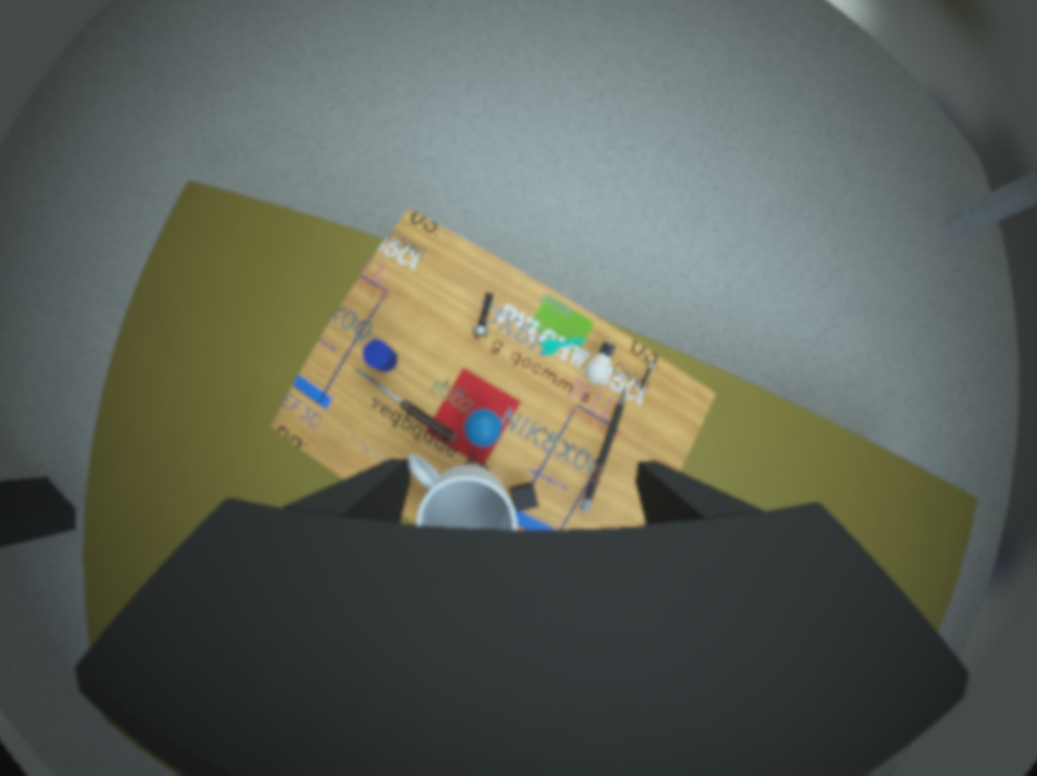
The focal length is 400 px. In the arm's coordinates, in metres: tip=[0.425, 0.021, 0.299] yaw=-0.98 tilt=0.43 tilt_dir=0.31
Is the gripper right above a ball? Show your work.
Ball: pixel (483, 427)
Where the gripper would land: (488, 432)
Gap right in the picture ≈ -0.006 m
Gap up in the picture ≈ 0.006 m
Picture right, in the arm's axes = (cos(yaw), sin(yaw)) = (cos(-0.98), sin(-0.98)) = (0.557, -0.830)
Picture up, in the arm's axes = (-sin(yaw), cos(yaw)) = (0.830, 0.557)
Move = gap right × picture right + gap up × picture up = -0.006 × (0.557, -0.830) + 0.006 × (0.830, 0.557) = (0.002, 0.008) m
New position = tip + move = (0.425, 0.021) + (0.002, 0.008) = (0.427, 0.029) m
Length of the move = √(0.002² + 0.008²) = 0.008 m
Lined up (within 0.02 m)? 0.008 < 0.02, so yes
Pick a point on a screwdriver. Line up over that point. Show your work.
Screwdriver: pixel (416, 411)
Where the gripper would land: (488, 432)
Gap right in the picture ≈ -0.076 m
Gap up in the picture ≈ 0.019 m
Picture right, in the arm's axes = (cos(yaw), sin(yaw)) = (cos(-0.98), sin(-0.98)) = (0.557, -0.830)
Picture up, in the arm's axes = (-sin(yaw), cos(yaw)) = (0.830, 0.557)
Move = gap right × picture right + gap up × picture up = -0.076 × (0.557, -0.830) + 0.019 × (0.830, 0.557) = (-0.027, 0.074) m
New position = tip + move = (0.425, 0.021) + (-0.027, 0.074) = (0.398, 0.095) m
Length of the move = √((-0.027)² + 0.074²) = 0.079 m
Lined up already (within 0.02 m)? 0.079 ≥ 0.02, so no
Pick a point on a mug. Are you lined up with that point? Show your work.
Mug: pixel (461, 496)
Where the gripper would land: (488, 432)
Gap right in the picture ≈ -0.028 m
Gap up in the picture ≈ -0.072 m
Picture right, in the arm's axes = (cos(yaw), sin(yaw)) = (cos(-0.98), sin(-0.98)) = (0.557, -0.830)
Picture up, in the arm's axes = (-sin(yaw), cos(yaw)) = (0.830, 0.557)
Move = gap right × picture right + gap up × picture up = -0.028 × (0.557, -0.830) + (-0.072) × (0.830, 0.557) = (-0.075, -0.017) m
New position = tip + move = (0.425, 0.021) + (-0.075, -0.017) = (0.350, 0.004) m
Length of the move = √((-0.075)² + (-0.017)²) = 0.077 m
Lined up (within 0.02 m)? 0.077 ≥ 0.02, so no
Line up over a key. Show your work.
Key: pixel (555, 346)
Where the gripper would land: (488, 432)
Gap right in the picture ≈ 0.074 m
Gap up in the picture ≈ 0.094 m
Picture right, in the arm's axes = (cos(yaw), sin(yaw)) = (cos(-0.98), sin(-0.98)) = (0.557, -0.830)
Picture up, in the arm's axes = (-sin(yaw), cos(yaw)) = (0.830, 0.557)
Move = gap right × picture right + gap up × picture up = 0.074 × (0.557, -0.830) + 0.094 × (0.830, 0.557) = (0.119, -0.009) m
New position = tip + move = (0.425, 0.021) + (0.119, -0.009) = (0.544, 0.012) m
Length of the move = √(0.119² + (-0.009)²) = 0.119 m
Lined up already (within 0.02 m)? 0.119 ≥ 0.02, so no
